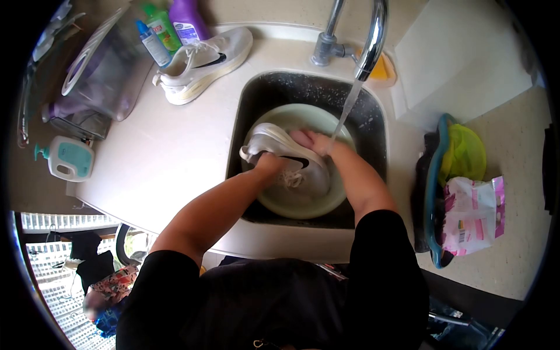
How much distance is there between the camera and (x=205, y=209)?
0.852 feet

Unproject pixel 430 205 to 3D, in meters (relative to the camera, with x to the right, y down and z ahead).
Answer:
(0.310, 0.077, 0.273)

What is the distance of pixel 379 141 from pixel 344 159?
157 millimetres

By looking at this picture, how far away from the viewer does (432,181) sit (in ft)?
0.926

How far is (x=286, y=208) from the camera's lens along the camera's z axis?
474mm

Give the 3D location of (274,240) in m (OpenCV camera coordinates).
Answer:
(-0.016, 0.146, 0.348)

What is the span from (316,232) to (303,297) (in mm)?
179

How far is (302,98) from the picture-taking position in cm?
55.2

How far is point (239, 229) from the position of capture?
0.357 meters

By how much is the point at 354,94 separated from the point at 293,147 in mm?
246

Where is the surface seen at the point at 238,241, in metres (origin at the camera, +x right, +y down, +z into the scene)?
(-0.092, 0.153, 0.351)

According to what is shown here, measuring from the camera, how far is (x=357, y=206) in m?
0.327

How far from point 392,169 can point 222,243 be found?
0.434 metres

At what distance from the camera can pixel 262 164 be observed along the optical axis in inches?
15.13

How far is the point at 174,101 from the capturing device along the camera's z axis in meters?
0.363

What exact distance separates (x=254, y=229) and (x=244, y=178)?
11.3 cm

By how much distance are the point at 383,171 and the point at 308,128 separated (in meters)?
0.270

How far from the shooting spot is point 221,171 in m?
0.367
